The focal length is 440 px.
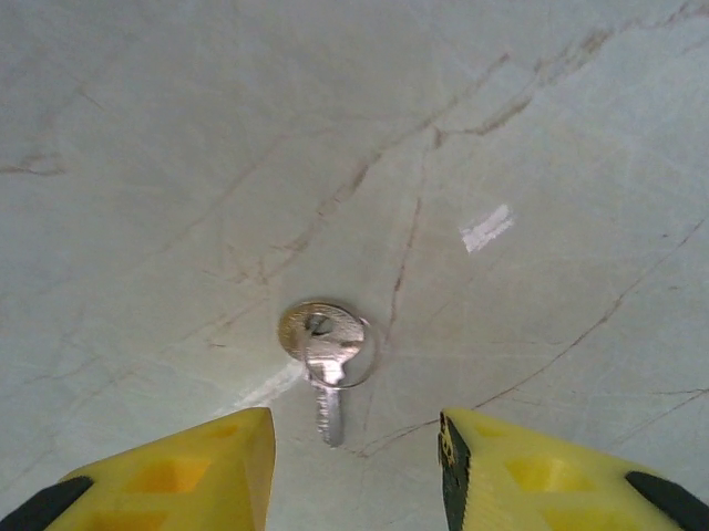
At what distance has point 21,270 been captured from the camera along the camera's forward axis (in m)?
0.094

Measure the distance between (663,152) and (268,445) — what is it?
10.3cm

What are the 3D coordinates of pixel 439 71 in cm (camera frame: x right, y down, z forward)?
(1.7, -3.8, 8.3)

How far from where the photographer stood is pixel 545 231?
0.097 metres

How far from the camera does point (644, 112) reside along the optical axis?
0.088m

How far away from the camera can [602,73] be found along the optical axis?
85 mm

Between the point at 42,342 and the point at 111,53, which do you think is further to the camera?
the point at 42,342

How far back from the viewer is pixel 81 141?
3.33 inches

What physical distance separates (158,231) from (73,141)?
0.023 metres

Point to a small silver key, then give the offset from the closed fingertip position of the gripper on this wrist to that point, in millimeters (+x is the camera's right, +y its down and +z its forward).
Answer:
(324, 352), offset (-8, -14, 12)

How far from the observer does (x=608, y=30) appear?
0.082 m

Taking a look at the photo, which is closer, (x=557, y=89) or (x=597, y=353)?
(x=557, y=89)

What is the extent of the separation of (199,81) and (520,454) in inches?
3.43

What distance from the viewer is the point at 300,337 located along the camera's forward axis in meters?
0.103

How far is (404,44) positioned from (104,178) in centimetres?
6.5

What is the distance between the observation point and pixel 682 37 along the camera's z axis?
83mm

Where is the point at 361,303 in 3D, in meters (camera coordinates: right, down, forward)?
(0.003, 0.008, 0.101)
